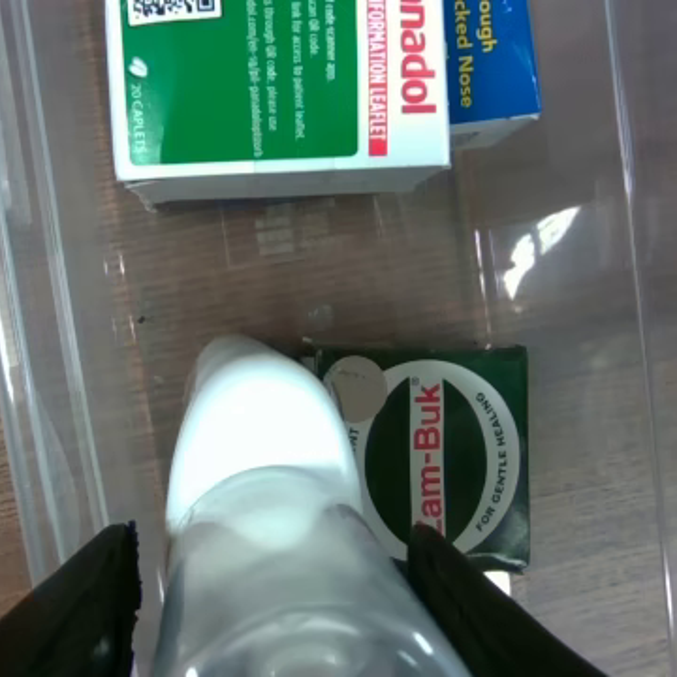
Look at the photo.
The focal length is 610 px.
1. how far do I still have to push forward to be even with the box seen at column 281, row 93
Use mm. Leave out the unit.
25
